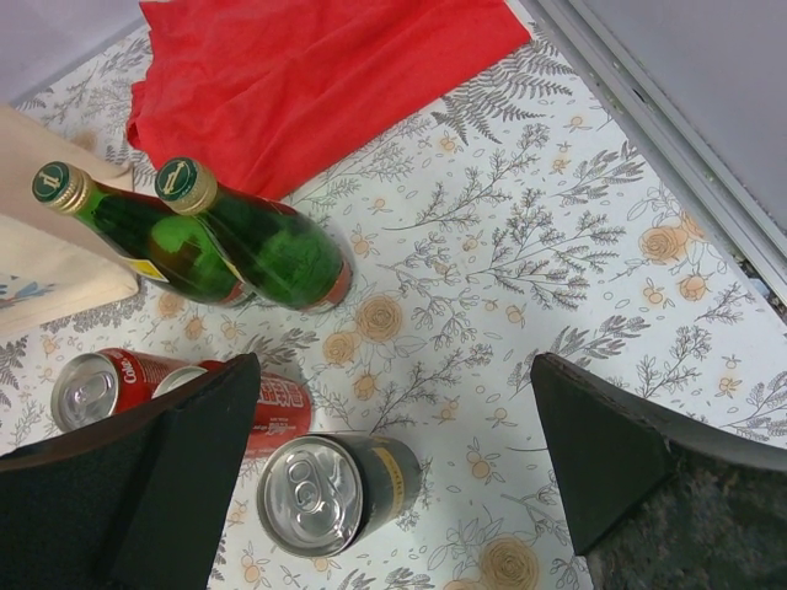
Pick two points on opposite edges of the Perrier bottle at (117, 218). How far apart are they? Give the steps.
Real span ~ 17.9 cm
Edges: (37, 172), (251, 296)
Span in the image = sqrt((251 - 37)**2 + (296 - 172)**2) = 247 px
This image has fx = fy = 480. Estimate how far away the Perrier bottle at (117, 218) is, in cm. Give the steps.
Distance = focal length * real span / span in the image = 480 * 17.9 / 247 = 34.8 cm
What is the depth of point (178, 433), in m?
0.097
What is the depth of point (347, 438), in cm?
24.9
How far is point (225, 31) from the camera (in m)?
0.492
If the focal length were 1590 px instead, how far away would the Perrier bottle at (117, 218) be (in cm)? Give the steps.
Distance = focal length * real span / span in the image = 1590 * 17.9 / 247 = 115.2 cm
